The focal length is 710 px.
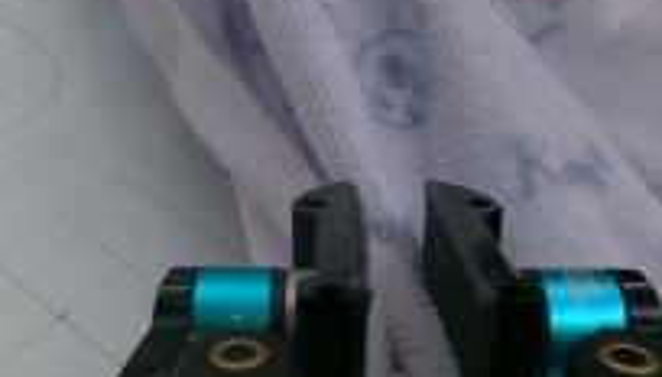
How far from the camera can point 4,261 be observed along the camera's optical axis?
158mm

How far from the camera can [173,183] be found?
18.4cm

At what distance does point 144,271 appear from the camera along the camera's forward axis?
16.2cm

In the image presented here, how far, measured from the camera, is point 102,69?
0.704 ft

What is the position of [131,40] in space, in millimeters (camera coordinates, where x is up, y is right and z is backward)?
(48, -65, -228)

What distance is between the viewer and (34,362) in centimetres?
14.1

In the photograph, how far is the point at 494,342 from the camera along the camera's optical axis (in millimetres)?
76

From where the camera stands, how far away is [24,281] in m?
0.15

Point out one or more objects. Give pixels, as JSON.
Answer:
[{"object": "towel", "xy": [478, 66]}]

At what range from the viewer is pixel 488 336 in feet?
0.25

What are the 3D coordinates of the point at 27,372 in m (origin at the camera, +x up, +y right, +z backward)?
(-0.037, -0.061, -0.139)

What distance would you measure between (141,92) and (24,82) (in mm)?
33

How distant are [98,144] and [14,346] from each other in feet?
0.21
